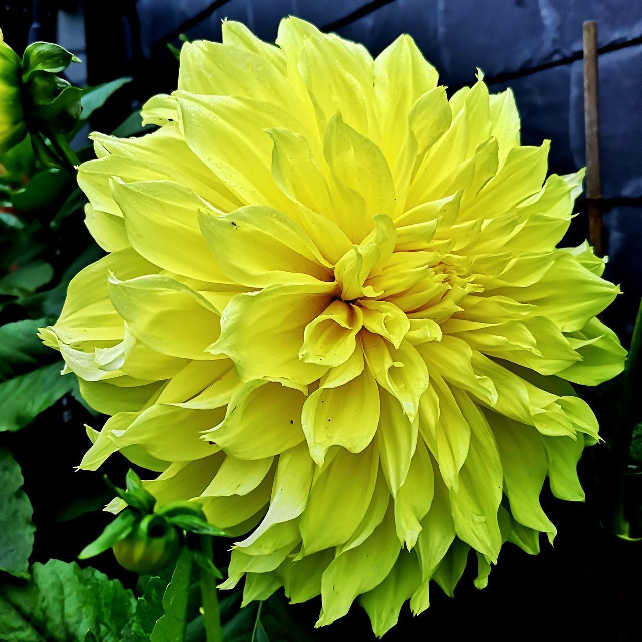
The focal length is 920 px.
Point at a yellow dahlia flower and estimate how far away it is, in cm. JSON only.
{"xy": [338, 319], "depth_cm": 37.4}
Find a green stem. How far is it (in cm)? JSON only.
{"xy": [64, 150], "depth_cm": 45.8}
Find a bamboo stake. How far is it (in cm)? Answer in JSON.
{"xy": [592, 134], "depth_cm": 51.9}
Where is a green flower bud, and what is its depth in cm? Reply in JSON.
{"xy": [148, 545], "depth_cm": 29.2}
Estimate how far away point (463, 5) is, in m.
0.57
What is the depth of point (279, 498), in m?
0.36
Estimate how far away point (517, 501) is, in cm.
38.9
